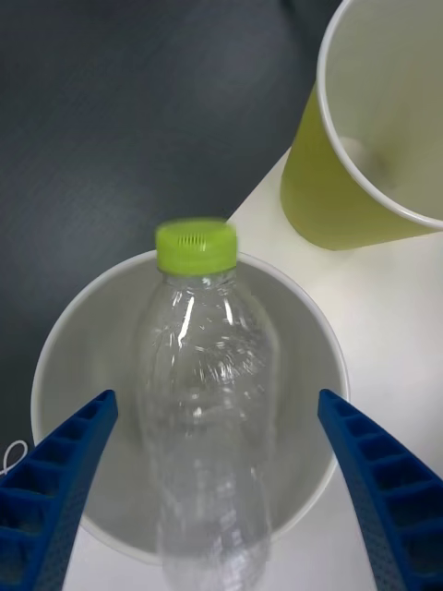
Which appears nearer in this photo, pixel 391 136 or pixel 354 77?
pixel 354 77

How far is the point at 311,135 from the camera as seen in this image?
29.7cm

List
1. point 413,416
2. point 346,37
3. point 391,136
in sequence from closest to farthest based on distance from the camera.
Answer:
point 346,37 → point 391,136 → point 413,416

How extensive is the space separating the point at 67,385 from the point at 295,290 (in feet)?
0.586

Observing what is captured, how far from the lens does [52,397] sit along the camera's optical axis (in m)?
0.243

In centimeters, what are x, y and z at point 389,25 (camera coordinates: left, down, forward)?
(-14.1, -22.6, 29.9)

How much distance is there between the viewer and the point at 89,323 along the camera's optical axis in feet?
0.860

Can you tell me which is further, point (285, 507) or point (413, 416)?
point (413, 416)

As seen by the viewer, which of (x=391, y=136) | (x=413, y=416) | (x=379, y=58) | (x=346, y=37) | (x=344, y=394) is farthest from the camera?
(x=413, y=416)

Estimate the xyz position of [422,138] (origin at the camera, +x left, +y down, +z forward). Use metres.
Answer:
(-0.224, -0.176, 0.398)

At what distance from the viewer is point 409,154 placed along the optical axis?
424 mm

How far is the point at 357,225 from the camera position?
33.2cm

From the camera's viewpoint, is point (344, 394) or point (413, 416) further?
point (413, 416)

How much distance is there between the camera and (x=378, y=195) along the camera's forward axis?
25.4 centimetres

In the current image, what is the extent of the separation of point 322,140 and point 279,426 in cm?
23.7

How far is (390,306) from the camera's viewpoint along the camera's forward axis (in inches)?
19.36

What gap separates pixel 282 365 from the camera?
1.074 feet

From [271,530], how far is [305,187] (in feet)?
0.979

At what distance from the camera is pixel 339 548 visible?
463 mm

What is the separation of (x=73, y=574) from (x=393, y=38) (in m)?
0.669

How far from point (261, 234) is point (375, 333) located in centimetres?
20.4

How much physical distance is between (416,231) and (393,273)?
8.95 inches

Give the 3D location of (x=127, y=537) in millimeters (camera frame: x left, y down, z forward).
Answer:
(60, 156, 234)
